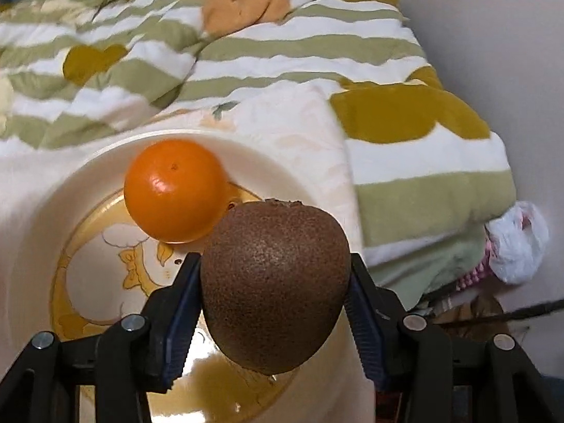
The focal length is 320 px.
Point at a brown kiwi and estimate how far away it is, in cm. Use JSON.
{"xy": [274, 261], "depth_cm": 9.4}
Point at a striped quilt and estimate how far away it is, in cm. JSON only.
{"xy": [73, 65], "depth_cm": 53.0}
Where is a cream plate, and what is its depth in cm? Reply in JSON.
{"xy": [88, 268], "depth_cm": 17.2}
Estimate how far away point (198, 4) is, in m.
0.610
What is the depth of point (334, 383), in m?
0.118
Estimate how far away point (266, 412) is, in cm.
12.8
